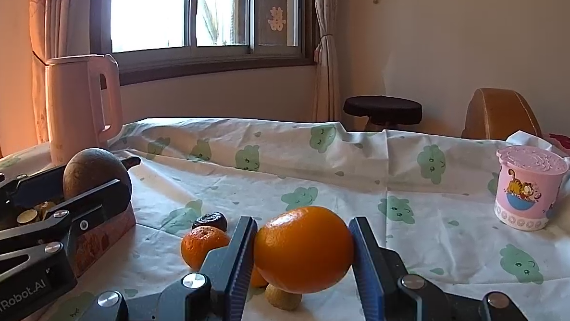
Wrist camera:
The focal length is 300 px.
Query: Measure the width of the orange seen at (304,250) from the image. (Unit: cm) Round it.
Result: 4 centimetres
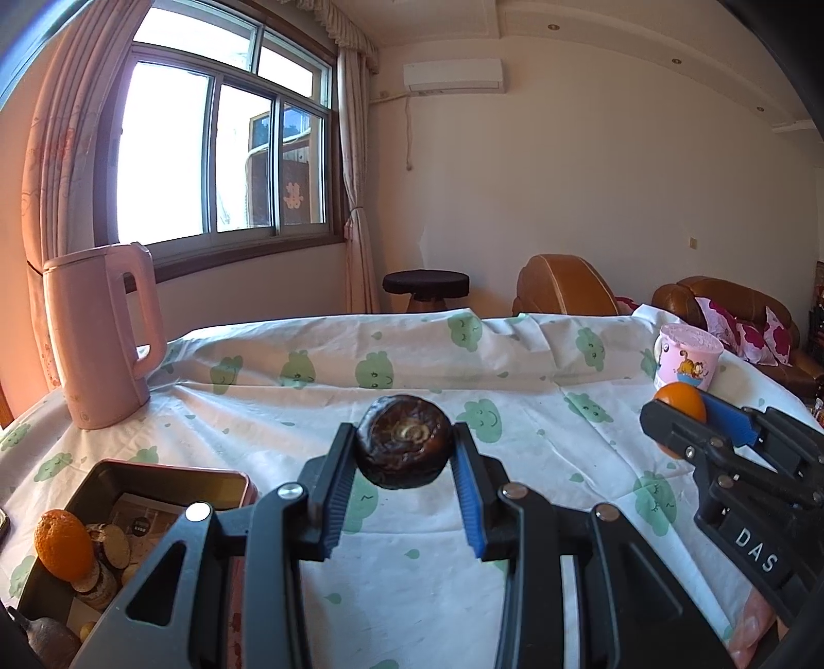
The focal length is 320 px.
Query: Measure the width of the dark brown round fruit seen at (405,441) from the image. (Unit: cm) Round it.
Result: 3 centimetres
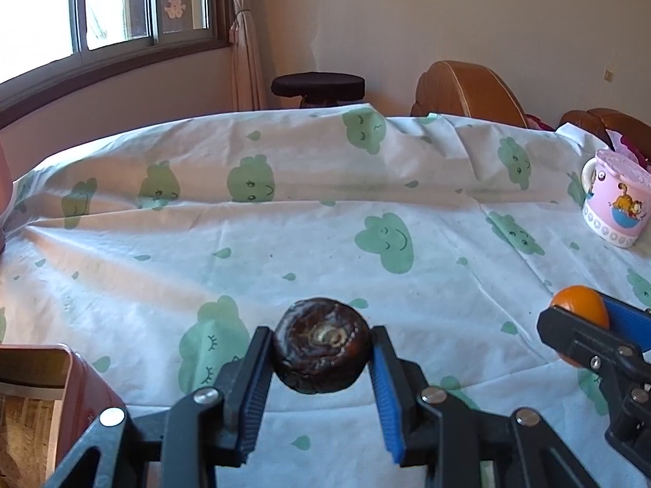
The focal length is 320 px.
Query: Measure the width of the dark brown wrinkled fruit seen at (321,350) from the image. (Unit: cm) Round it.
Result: 3 centimetres
